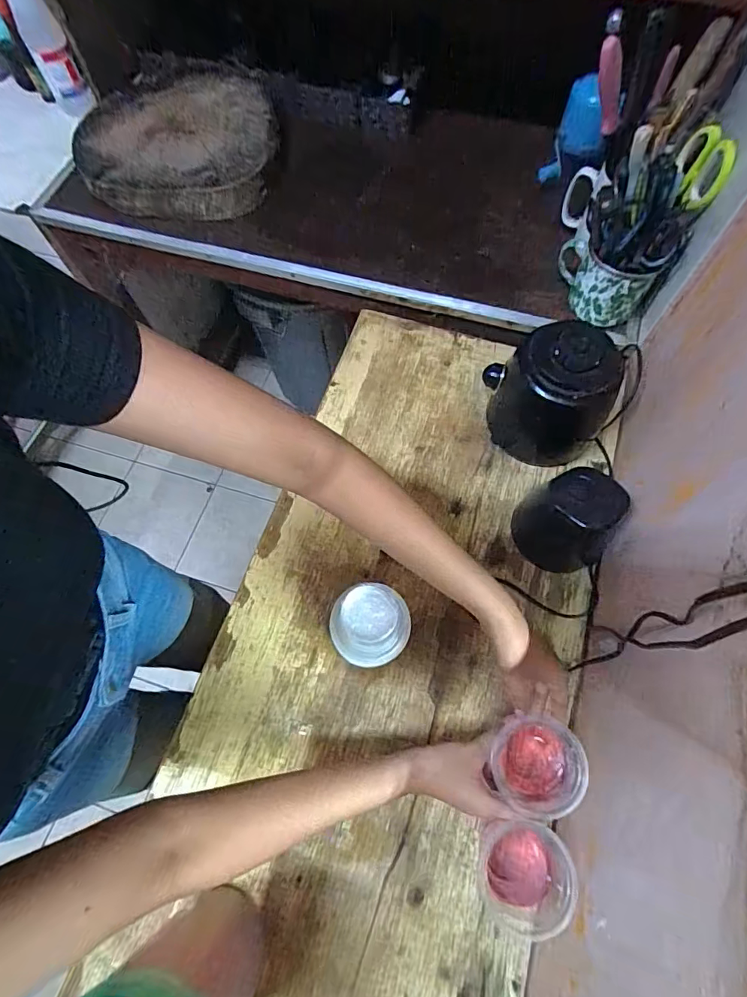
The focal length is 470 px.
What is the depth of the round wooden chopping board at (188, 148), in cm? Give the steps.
Opposite edges: (72, 138), (279, 138)
Actual size: about 36.7 cm
Size in pixels = 279 - 72 = 207 px
Depth = focal length * actual size / size in pixels = 470 * 36.7 / 207 = 83.3 cm
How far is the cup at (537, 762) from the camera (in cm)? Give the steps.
Opposite edges: (538, 716), (537, 820)
Actual size: about 10.8 cm
Size in pixels = sqrt((538 - 537)^2 + (820 - 716)^2) = 104 px
Depth = focal length * actual size / size in pixels = 470 * 10.8 / 104 = 48.8 cm
